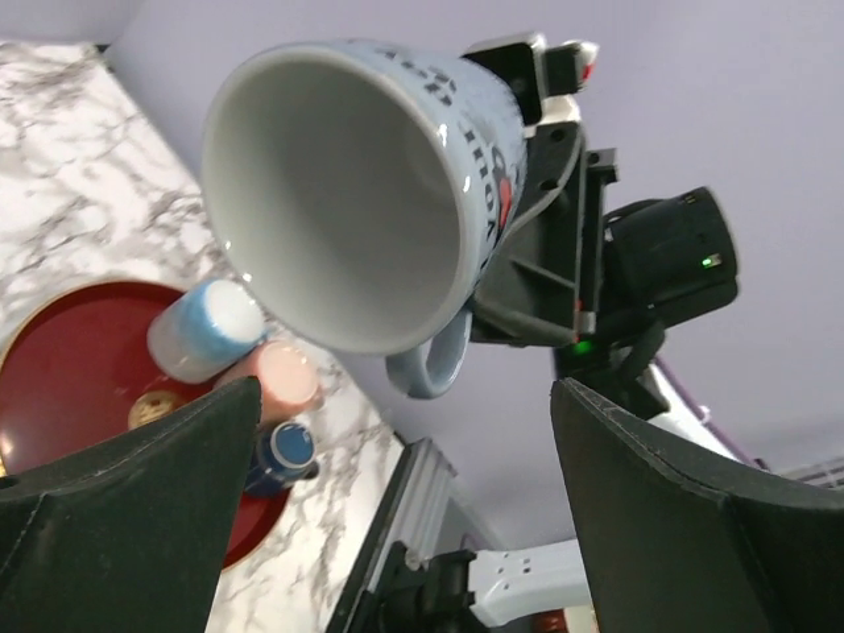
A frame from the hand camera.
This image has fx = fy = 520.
(1) Please find the distance between the red plate at pixel (81, 379) and the gripper's fingertips. I need it in cm. Answer in JSON.
Solution: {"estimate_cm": 43.7}
(2) does the gripper need to shift right to line up with the blue mug at pixel (364, 165)
Answer in JSON.
Solution: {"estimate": false}
(3) Camera-to-blue mug at pixel (364, 165) range, in cm? Answer in JSON.
Solution: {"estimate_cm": 15.0}
